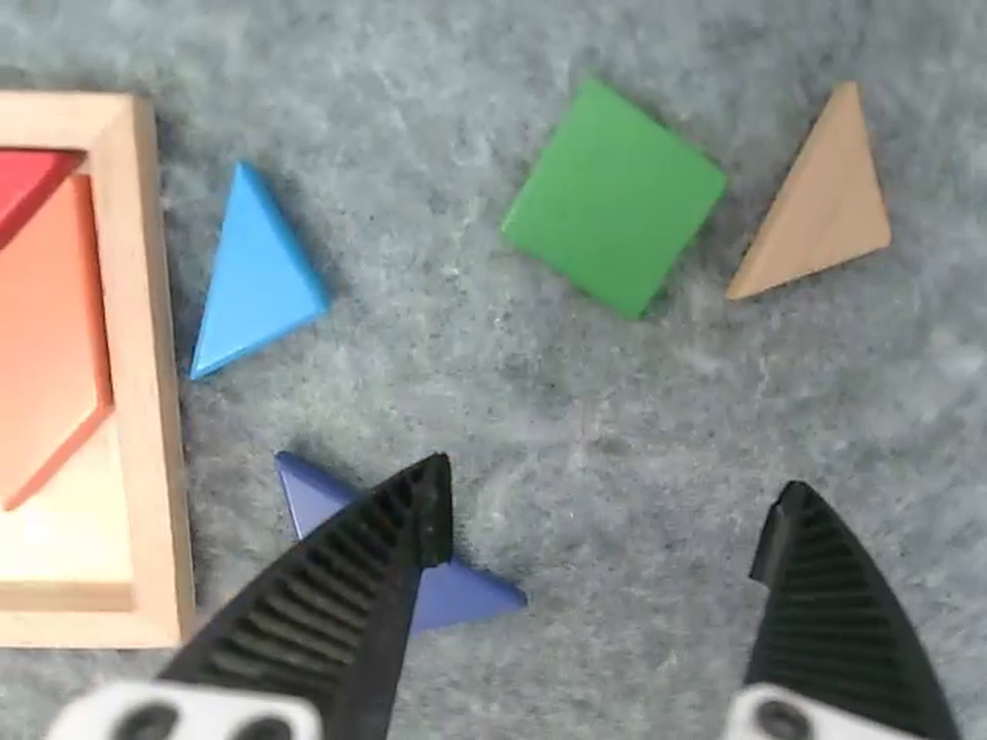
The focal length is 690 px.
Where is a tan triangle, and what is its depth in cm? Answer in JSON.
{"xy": [818, 199], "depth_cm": 15.2}
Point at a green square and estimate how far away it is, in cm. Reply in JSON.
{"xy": [613, 196], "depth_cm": 14.9}
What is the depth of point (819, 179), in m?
0.15
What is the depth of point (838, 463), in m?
0.17
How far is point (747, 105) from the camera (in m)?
0.15
